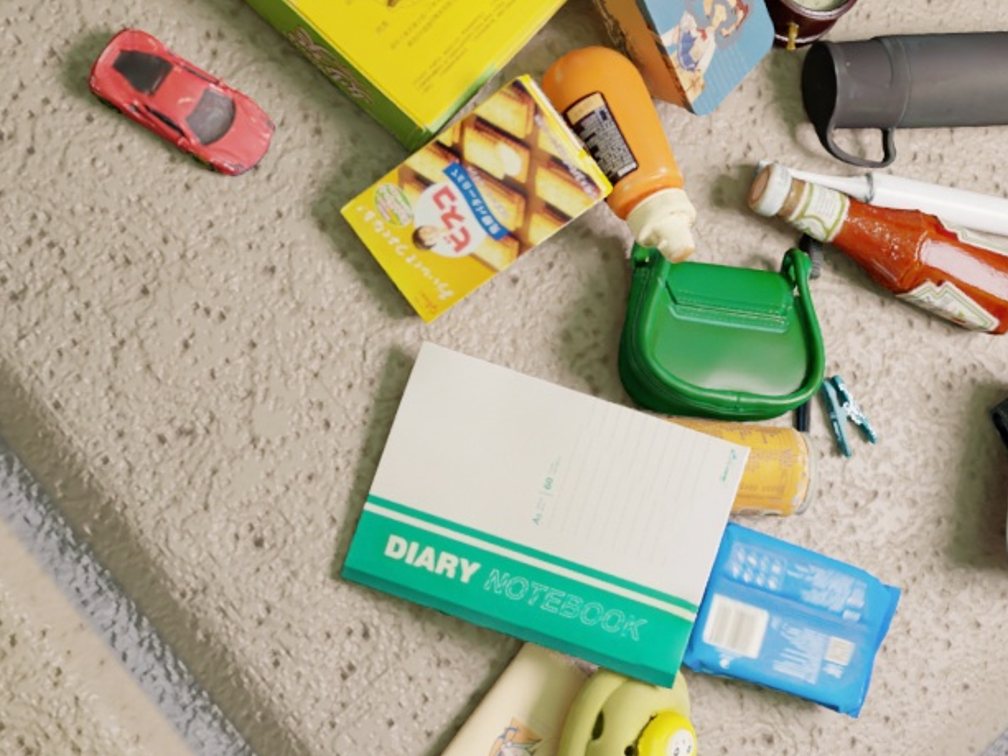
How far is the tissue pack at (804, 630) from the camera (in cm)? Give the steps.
Edges: (704, 594), (878, 651)
Physical span ≈ 11.6 cm
Span in pixels = √((878 - 704)² + (651 - 594)²) = 183 px
Focal length ≈ 1510 px
Distance from the camera = focal length · physical span / span in pixels = 1510 · 11.6 / 183 = 95.7 cm
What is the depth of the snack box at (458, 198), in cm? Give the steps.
Edges: (381, 266), (569, 128)
Physical span ≈ 14.0 cm
Span in pixels = √((569 - 381)² + (266 - 128)²) = 233 px
Distance from the camera = focal length · physical span / span in pixels = 1510 · 14.0 / 233 = 90.7 cm
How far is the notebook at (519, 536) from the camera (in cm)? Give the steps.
Edges: (379, 456), (713, 567)
Physical span ≈ 20.8 cm
Span in pixels = √((713 - 379)² + (567 - 456)²) = 352 px
Distance from the camera = focal length · physical span / span in pixels = 1510 · 20.8 / 352 = 89.2 cm
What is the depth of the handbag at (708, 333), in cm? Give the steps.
Edges: (618, 344), (824, 344)
Physical span ≈ 13.1 cm
Span in pixels = 824 - 618 = 206 px
Distance from the camera = focal length · physical span / span in pixels = 1510 · 13.1 / 206 = 96.0 cm
